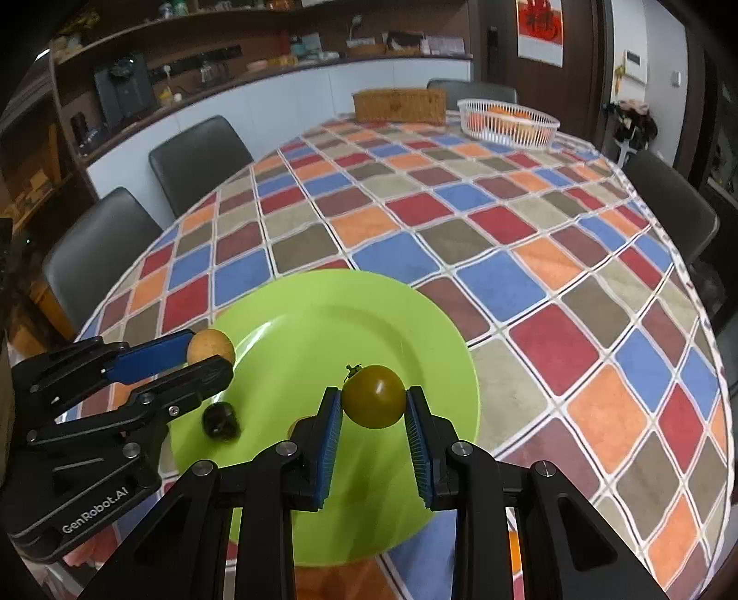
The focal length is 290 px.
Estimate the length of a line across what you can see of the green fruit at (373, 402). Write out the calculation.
Actual size: about 2.7 cm
Opposite edges: (373, 365), (373, 428)
Size in pixels = 428 - 365 = 63 px
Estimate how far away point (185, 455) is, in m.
0.15
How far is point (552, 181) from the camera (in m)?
0.38
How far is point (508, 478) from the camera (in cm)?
6.5
